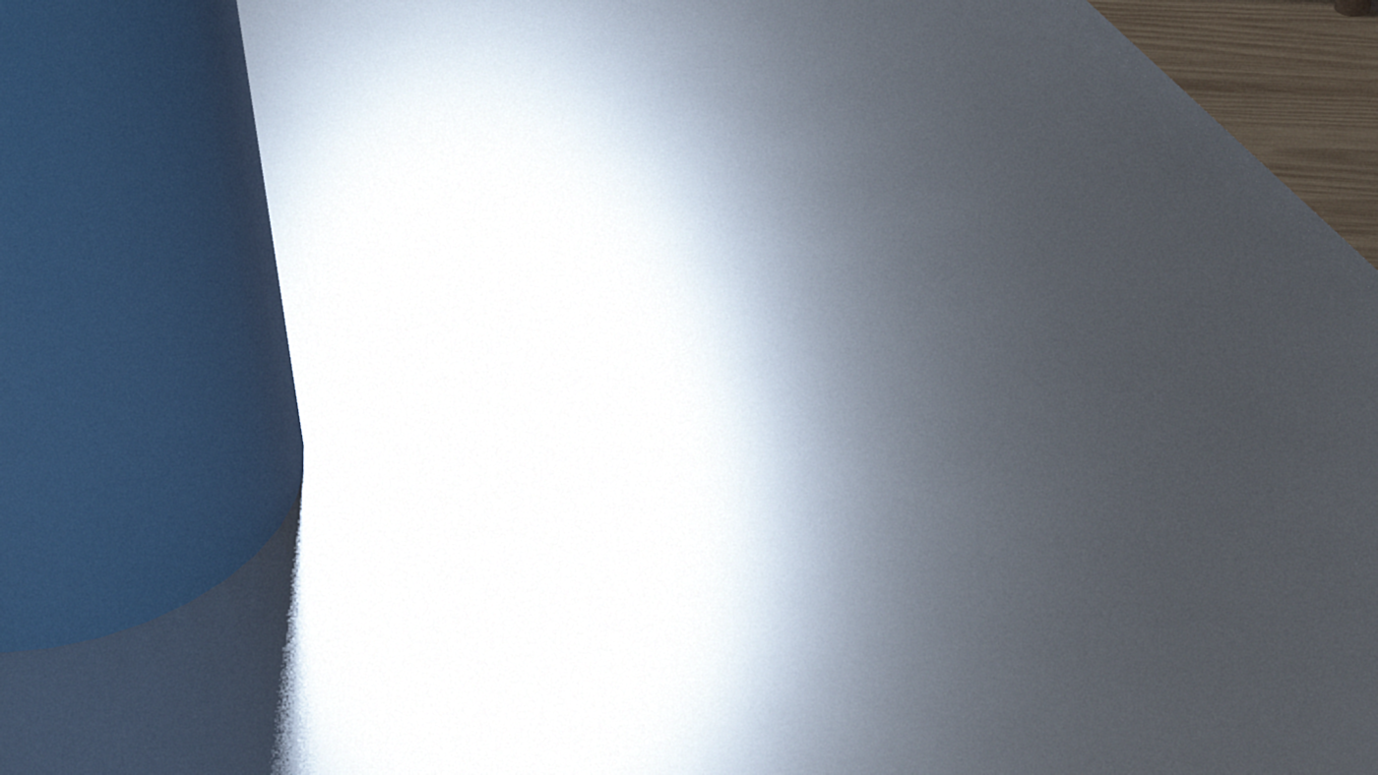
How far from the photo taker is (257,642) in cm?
32.2

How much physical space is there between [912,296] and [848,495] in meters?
0.052

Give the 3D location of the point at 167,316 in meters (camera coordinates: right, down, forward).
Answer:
(-0.067, -0.009, 0.304)

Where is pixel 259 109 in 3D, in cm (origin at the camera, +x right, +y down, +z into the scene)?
(-8.0, -5.1, 43.8)

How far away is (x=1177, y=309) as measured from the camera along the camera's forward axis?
0.380 metres

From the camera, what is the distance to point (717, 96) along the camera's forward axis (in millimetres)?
438

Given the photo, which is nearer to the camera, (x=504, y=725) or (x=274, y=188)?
(x=504, y=725)

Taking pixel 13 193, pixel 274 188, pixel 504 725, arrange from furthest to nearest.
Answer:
1. pixel 274 188
2. pixel 504 725
3. pixel 13 193

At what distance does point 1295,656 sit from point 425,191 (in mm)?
176

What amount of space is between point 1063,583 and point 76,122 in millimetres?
145

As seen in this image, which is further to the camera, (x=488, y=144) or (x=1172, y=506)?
(x=488, y=144)

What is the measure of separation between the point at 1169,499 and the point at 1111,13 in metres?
1.602

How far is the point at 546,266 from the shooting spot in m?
0.394

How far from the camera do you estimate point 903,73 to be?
0.444m

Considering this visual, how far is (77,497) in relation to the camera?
30.9cm

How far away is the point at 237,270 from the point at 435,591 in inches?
2.06

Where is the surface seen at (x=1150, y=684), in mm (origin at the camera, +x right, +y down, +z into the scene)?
(61, 39, 311)

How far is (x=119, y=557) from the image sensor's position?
0.317m

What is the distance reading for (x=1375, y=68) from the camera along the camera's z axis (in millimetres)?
1808

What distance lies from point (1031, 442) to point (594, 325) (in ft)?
0.242

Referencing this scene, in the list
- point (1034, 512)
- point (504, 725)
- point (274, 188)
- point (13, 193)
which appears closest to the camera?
point (13, 193)

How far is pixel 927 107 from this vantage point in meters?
0.433

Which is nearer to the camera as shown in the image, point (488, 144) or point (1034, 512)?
point (1034, 512)
